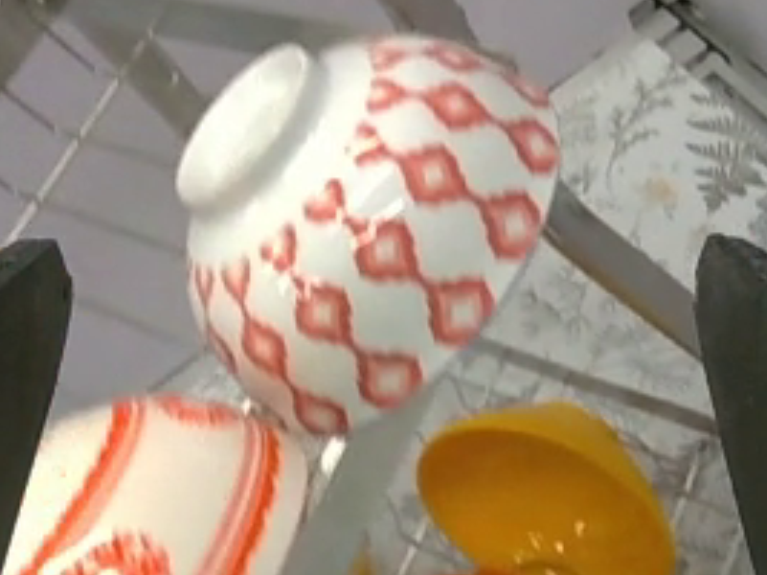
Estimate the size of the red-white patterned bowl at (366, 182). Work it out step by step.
Physical span ≈ 9.8 cm
Edge pixels: (233, 368), (469, 53)
Span in pixels = √((469 - 233)² + (368 - 53)²) = 394 px
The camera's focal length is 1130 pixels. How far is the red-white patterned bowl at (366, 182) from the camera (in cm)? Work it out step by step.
Depth = focal length · physical span / span in pixels = 1130 · 9.8 / 394 = 28.1 cm
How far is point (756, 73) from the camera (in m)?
0.748
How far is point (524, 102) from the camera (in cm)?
28.6
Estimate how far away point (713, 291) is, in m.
0.144
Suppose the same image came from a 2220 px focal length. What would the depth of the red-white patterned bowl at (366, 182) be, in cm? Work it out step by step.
Depth = focal length · physical span / span in pixels = 2220 · 9.8 / 394 = 55.2 cm
